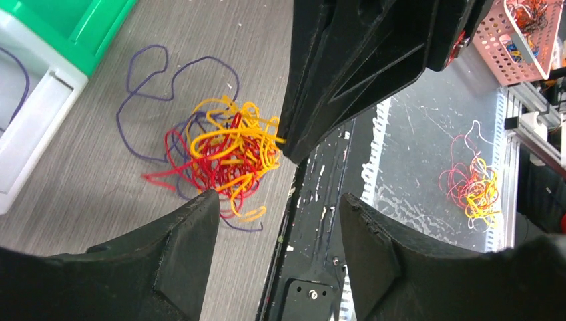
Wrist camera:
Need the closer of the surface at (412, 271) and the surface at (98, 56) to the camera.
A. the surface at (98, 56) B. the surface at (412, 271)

B. the surface at (412, 271)

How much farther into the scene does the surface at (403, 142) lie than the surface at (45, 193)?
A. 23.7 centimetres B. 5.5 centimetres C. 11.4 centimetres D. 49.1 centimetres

A. 23.7 centimetres

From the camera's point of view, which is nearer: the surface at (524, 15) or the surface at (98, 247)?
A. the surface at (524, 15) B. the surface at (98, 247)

B. the surface at (98, 247)

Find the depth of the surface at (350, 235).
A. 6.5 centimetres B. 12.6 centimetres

B. 12.6 centimetres

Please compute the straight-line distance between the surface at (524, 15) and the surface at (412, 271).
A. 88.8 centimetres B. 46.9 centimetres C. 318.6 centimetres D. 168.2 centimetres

A. 88.8 centimetres

